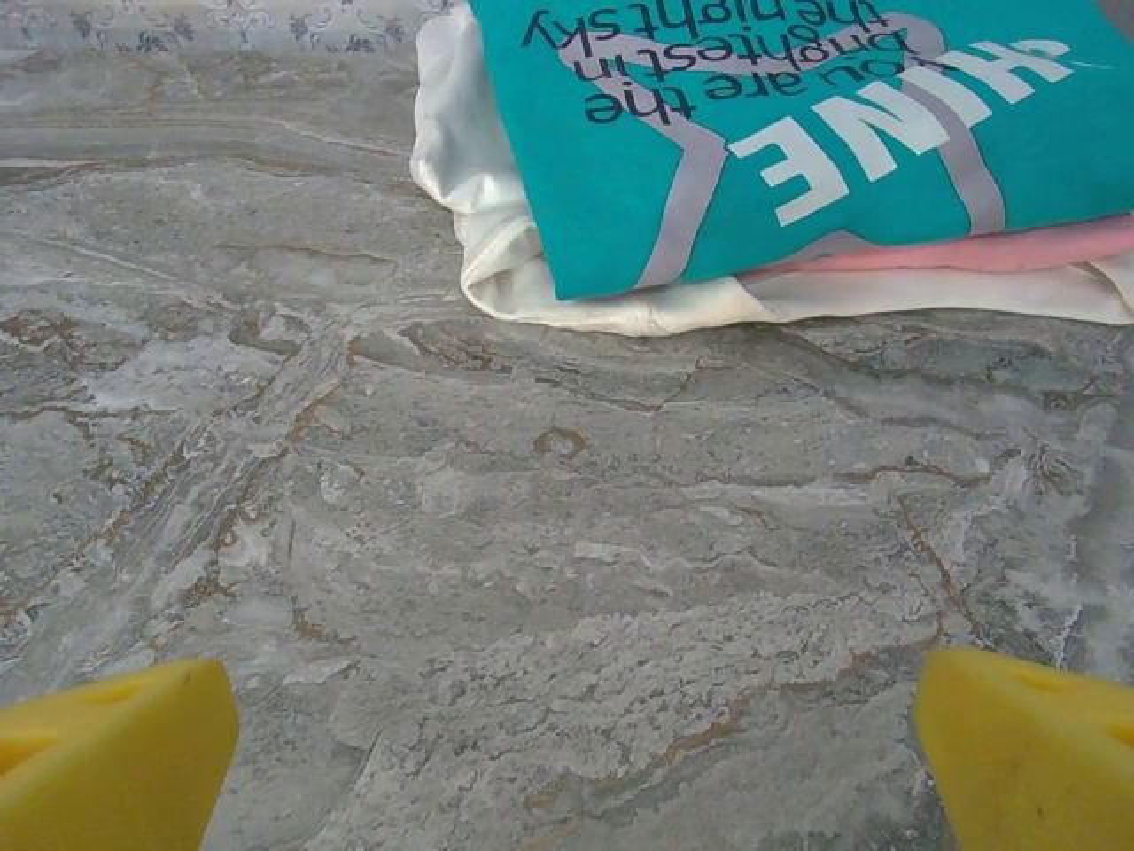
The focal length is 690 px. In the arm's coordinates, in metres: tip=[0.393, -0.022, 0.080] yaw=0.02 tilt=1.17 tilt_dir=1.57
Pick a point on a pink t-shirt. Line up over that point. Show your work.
Pink t-shirt: pixel (993, 249)
Going straight down, the gripper lands at: (566, 807)
Error right in the image ~ 0.147 m
Error up in the image ~ 0.163 m
Image right, in the arm's axes = (cos(yaw), sin(yaw)) = (cos(0.02), sin(0.02)) = (1.000, 0.020)
Image up, in the arm's axes = (-sin(yaw), cos(yaw)) = (-0.020, 1.000)
Move = error right * image right + error up * image up = 0.147 * (1.000, 0.020) + 0.163 * (-0.020, 1.000) = (0.144, 0.166) m
Goal = tip + move = (0.393, -0.022) + (0.144, 0.166) = (0.537, 0.144) m
Length of the move = sqrt(0.144**2 + 0.166**2) = 0.220 m
Lined up already (within 0.02 m)? 0.220 >= 0.02, so no
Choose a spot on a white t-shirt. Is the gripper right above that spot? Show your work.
White t-shirt: pixel (514, 266)
Going straight down, the gripper lands at: (566, 807)
Error right in the image ~ -0.016 m
Error up in the image ~ 0.156 m
Image right, in the arm's axes = (cos(yaw), sin(yaw)) = (cos(0.02), sin(0.02)) = (1.000, 0.020)
Image up, in the arm's axes = (-sin(yaw), cos(yaw)) = (-0.020, 1.000)
Move = error right * image right + error up * image up = -0.016 * (1.000, 0.020) + 0.156 * (-0.020, 1.000) = (-0.019, 0.156) m
Goal = tip + move = (0.393, -0.022) + (-0.019, 0.156) = (0.374, 0.134) m
Length of the move = sqrt((-0.019)**2 + 0.156**2) = 0.157 m
Lined up (within 0.02 m)? 0.157 >= 0.02, so no
